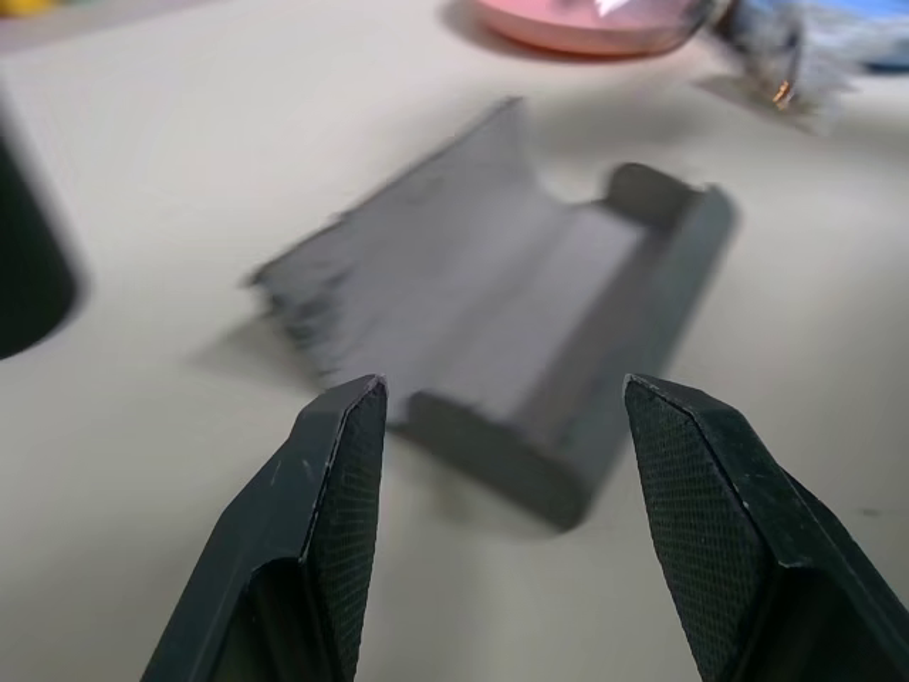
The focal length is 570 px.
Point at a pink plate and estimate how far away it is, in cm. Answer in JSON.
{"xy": [575, 34], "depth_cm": 37.4}
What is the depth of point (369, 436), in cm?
9.2
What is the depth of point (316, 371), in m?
0.176
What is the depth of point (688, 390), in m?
0.091
